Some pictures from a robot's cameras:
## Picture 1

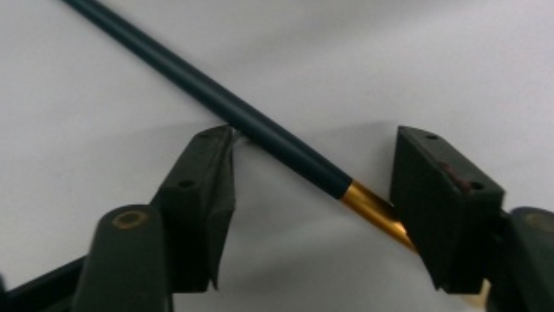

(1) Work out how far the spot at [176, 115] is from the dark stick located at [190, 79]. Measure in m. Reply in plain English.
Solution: The real-world distance between the spot at [176, 115] and the dark stick located at [190, 79] is approximately 0.011 m.
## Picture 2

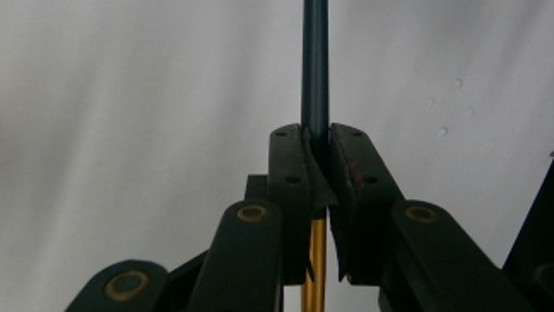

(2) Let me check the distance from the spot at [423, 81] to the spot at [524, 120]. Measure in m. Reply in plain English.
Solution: The direct distance between the spot at [423, 81] and the spot at [524, 120] works out to 0.051 m.
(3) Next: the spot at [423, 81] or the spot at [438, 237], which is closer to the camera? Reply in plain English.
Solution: Looking at the spot at [423, 81] and the spot at [438, 237], what sits nearer the lens is the spot at [438, 237].
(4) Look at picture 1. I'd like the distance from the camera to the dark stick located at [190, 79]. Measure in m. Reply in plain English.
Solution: The distance from the camera to the dark stick located at [190, 79] is 0.101 m.
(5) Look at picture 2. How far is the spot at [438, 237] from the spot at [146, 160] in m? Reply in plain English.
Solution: The distance from the spot at [438, 237] to the spot at [146, 160] is 0.136 m.
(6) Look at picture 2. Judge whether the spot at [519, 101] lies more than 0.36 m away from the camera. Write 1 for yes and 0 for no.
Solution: 0
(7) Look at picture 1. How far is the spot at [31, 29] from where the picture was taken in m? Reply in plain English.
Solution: The z-distance from the camera to the spot at [31, 29] is 0.101 m.
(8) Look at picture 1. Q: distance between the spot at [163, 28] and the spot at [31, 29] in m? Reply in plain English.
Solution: From the spot at [163, 28] to the spot at [31, 29] it is 0.037 m.
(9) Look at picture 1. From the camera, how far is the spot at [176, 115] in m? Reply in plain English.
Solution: As far as I can tell, the spot at [176, 115] is 0.104 m from the camera.
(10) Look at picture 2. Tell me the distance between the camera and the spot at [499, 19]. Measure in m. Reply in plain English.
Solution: The range from the camera to the spot at [499, 19] is 0.158 m.
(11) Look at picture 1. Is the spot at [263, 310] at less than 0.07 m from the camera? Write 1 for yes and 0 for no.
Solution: 0
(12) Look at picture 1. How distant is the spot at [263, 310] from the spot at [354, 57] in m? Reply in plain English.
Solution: The direct distance between the spot at [354, 57] and the spot at [263, 310] works out to 0.078 m.
